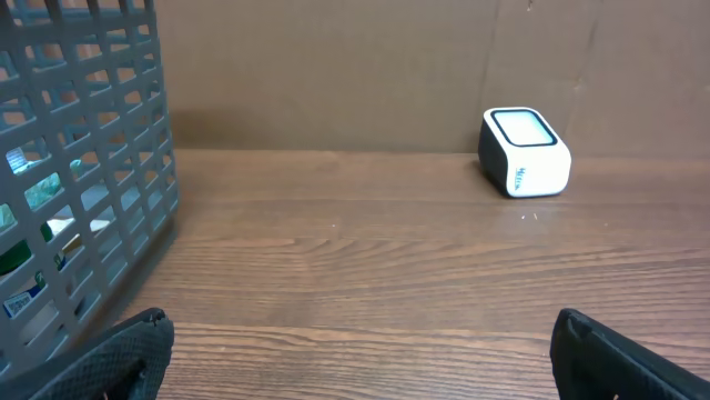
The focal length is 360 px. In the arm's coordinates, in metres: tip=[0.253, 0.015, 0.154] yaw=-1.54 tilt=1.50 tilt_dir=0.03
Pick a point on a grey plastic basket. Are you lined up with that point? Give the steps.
Grey plastic basket: at (82, 90)
Where the gripper would land if lowered straight down: below the image
Error right in the image ≈ -0.176 m
Error up in the image ≈ 0.168 m
Image right, in the arm's axes = (cos(yaw), sin(yaw)) = (cos(-1.54), sin(-1.54)) = (0.031, -1.000)
Image up, in the arm's axes = (-sin(yaw), cos(yaw)) = (1.000, 0.031)
Move = error right × image right + error up × image up = -0.176 × (0.031, -1.000) + 0.168 × (1.000, 0.031) = (0.163, 0.181) m
Target = tip + move = (0.253, 0.015) + (0.163, 0.181) = (0.416, 0.196) m
Length of the move = √(0.163² + 0.181²) = 0.244 m
Lined up (within 0.02 m)? 0.244 ≥ 0.02, so no
